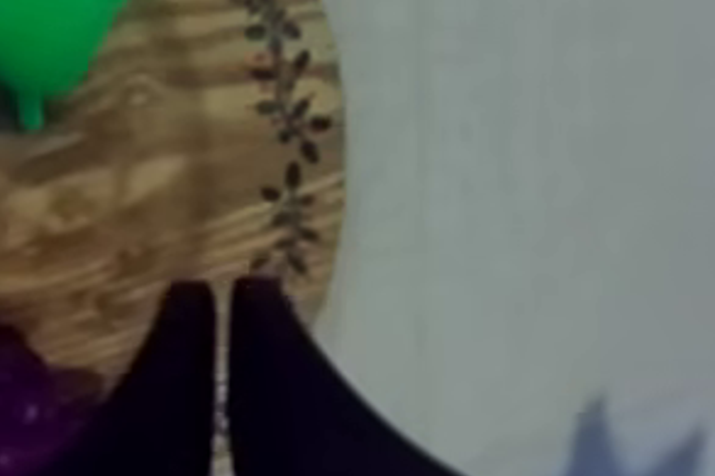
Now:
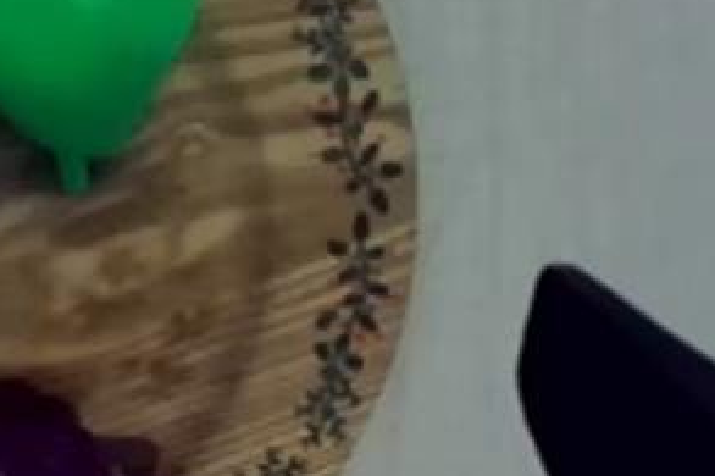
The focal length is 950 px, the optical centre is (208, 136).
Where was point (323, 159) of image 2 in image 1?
[258, 111]
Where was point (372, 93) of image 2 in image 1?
[303, 53]
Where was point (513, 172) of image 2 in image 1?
[438, 134]
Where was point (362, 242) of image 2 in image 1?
[293, 190]
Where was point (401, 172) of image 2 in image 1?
[330, 126]
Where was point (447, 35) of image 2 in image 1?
[376, 5]
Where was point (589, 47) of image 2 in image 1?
[511, 22]
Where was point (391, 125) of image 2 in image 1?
[321, 83]
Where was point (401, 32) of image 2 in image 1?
[332, 0]
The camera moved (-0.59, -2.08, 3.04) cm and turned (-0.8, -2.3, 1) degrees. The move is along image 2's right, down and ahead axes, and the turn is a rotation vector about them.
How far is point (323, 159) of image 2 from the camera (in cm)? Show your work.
In image 1: (258, 111)
Lens distortion: small
Without the rotation = (258, 111) rotated by (0.8, 2.3, -1) degrees = (296, 96)
Parallax in y = 96 - 159 = -63 px
Pixels from centre = 96 - 136 = -40 px
Depth = (focal length * move down - pixels from centre * move ahead) / parallax = (950 * (-2.08) - (-40) * 3.04) / (-63) = (-1976 - (-121.6)) / (-63) = -1854.4 / (-63) = 29.4 cm
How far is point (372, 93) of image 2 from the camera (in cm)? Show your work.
In image 1: (303, 53)
Lens distortion: small
Without the rotation = (303, 53) rotated by (0.8, 2.3, -1) degrees = (340, 37)
Parallax in y = 37 - 93 = -56 px
Pixels from centre = 37 - 136 = -99 px
Depth = (focal length * move down - pixels from centre * move ahead) / parallax = (950 * (-2.08) - (-99) * 3.04) / (-56) = (-1976 - (-300.96)) / (-56) = -1675.04 / (-56) = 29.9 cm
